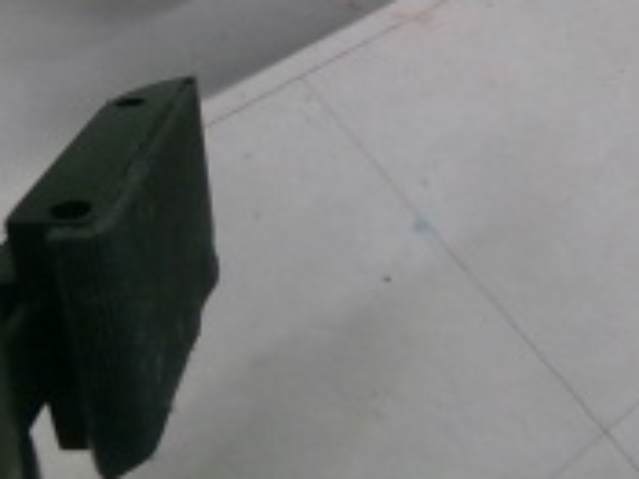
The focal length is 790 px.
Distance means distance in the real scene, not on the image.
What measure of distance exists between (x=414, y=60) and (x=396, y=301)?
2.23 inches

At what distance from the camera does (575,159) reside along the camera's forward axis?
0.16m

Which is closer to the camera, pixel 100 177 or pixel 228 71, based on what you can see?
pixel 100 177

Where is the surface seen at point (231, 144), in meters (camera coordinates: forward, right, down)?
(0.158, -0.017, -0.019)

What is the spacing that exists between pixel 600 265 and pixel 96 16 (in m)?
0.12

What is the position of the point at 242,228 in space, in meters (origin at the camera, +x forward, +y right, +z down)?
(0.149, -0.014, -0.002)

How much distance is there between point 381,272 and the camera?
14.5cm

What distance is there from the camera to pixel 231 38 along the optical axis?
17.1 centimetres

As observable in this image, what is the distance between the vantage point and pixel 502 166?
15.6cm

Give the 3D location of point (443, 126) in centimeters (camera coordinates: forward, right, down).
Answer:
(16.1, 2.6, -2.3)

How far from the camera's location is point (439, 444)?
130 mm

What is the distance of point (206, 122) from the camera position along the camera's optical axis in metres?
0.16

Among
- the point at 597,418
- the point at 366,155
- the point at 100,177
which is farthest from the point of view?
the point at 366,155

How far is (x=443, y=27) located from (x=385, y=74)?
1.9cm

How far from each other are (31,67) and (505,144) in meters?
0.10

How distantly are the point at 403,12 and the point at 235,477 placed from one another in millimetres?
105

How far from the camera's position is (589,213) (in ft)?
0.49

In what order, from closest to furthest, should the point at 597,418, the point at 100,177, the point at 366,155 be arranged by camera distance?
the point at 100,177 → the point at 597,418 → the point at 366,155

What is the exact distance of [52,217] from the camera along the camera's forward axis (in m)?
0.08

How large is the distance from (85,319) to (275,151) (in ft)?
0.28

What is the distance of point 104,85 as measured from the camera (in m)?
0.17
